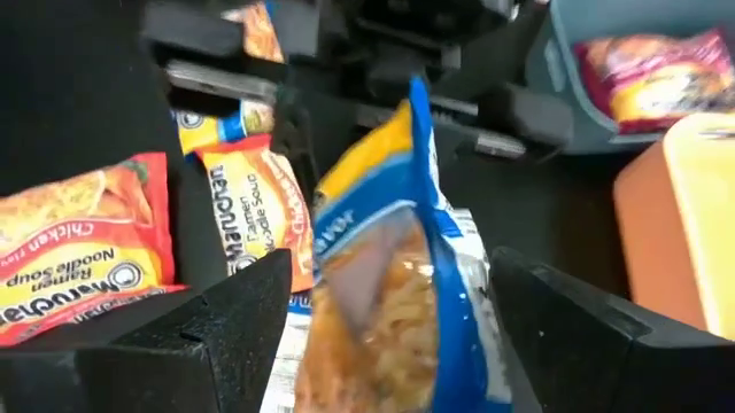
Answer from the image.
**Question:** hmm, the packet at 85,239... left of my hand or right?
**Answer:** Hmm, left.

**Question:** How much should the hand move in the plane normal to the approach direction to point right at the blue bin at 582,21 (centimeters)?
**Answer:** Move the gripper 20.0 centimeters right and 9.5 centimeters up.

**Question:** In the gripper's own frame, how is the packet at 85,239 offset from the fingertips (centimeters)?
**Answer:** In the gripper's own frame, the offset from the fingertips to the packet at 85,239 is 20.9 centimeters left, 6.0 centimeters down and 14.1 centimeters forward.

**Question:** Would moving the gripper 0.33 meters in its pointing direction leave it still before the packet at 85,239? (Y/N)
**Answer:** N

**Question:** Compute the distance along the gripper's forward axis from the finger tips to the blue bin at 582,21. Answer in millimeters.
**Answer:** The blue bin at 582,21: 302 millimeters.

